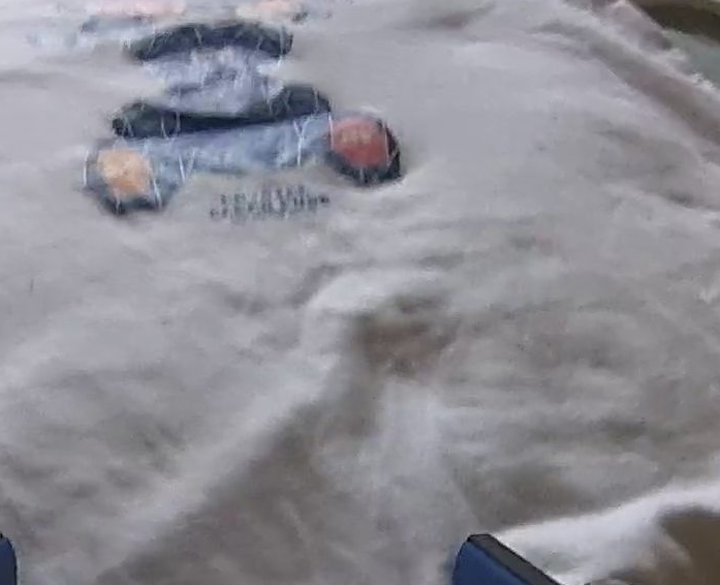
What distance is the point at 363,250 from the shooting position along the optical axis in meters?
0.22

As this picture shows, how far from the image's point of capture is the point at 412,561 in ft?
0.51

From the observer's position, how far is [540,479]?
17.5 cm

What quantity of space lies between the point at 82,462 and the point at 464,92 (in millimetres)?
201

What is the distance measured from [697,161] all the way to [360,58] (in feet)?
0.46

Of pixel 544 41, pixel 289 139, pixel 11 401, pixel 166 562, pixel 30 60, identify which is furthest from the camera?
pixel 544 41

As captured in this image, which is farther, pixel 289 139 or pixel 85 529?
pixel 289 139

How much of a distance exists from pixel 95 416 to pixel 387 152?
135 millimetres

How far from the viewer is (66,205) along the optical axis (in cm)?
22.3

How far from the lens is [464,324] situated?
20.4cm

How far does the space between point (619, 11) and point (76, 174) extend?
0.874 feet

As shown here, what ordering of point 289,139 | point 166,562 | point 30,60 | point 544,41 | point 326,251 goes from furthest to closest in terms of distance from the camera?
point 544,41 → point 30,60 → point 289,139 → point 326,251 → point 166,562

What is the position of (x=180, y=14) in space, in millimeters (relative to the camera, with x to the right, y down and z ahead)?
(-76, -125, 321)

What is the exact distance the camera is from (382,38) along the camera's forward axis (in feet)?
1.03

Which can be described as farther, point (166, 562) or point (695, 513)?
point (695, 513)

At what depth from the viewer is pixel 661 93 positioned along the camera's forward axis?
302mm

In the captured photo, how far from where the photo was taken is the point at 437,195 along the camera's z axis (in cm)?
24.2

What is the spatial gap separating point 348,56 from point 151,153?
9.9 cm

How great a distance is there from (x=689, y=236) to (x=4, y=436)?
21.7 cm

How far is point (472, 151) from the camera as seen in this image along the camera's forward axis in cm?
26.3

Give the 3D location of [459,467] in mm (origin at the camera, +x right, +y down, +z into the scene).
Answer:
(23, 40, 174)

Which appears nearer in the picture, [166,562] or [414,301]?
[166,562]

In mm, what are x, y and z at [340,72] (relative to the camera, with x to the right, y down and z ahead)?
(-6, -85, 293)
